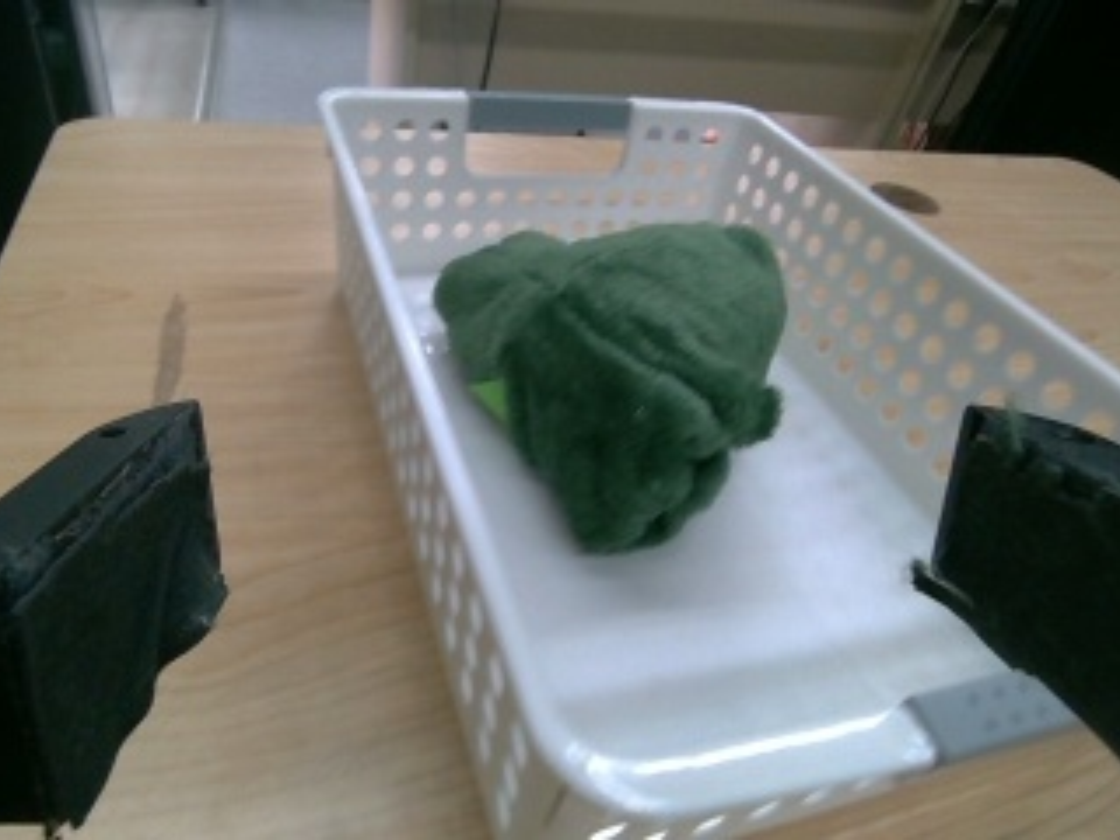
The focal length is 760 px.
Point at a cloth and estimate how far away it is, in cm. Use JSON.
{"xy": [621, 372], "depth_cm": 21.2}
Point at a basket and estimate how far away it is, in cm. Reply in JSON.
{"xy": [421, 435], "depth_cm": 17.3}
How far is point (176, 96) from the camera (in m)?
2.14
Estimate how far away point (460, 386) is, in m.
0.30
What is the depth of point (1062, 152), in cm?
132.3
